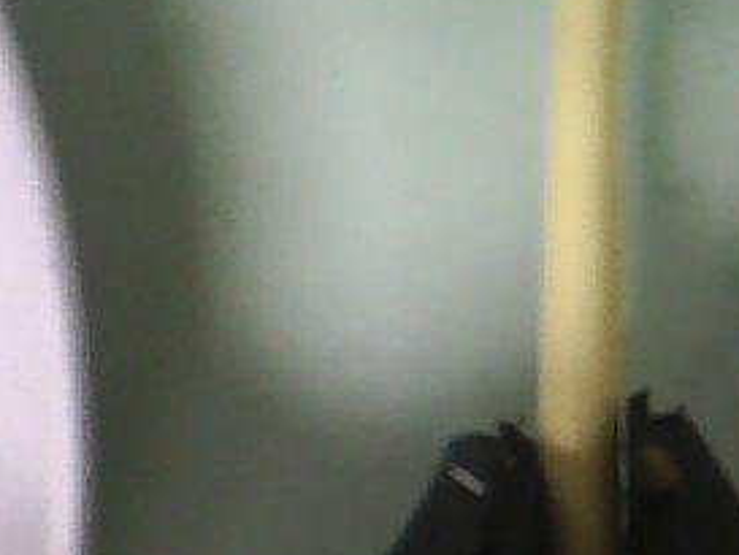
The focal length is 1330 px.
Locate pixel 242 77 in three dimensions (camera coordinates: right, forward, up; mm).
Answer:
(-13, 142, 21)

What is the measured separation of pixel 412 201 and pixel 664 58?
30 millimetres

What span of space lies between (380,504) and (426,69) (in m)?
0.046

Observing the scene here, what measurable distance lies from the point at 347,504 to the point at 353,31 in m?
0.049

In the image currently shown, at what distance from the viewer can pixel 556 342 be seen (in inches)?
4.83

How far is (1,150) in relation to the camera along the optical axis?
12.3 centimetres

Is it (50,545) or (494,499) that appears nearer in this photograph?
(494,499)

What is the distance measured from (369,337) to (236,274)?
0.050ft

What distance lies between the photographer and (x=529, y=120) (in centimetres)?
13.8

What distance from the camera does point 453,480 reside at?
10.4 cm

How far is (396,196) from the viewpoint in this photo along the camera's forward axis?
5.52 inches

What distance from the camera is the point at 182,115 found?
14.4 cm

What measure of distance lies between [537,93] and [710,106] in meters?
0.018

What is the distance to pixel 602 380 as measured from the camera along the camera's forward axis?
0.389 feet

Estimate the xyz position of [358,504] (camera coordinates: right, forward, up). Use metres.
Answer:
(-0.001, 0.142, -0.023)

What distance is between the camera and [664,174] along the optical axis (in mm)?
136

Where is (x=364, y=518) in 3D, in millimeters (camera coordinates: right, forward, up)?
(0, 142, -25)

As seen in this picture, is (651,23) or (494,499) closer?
(494,499)

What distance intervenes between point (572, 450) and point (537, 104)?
0.041 m

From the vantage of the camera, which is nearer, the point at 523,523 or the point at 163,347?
the point at 523,523

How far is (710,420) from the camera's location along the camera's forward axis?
5.36 inches
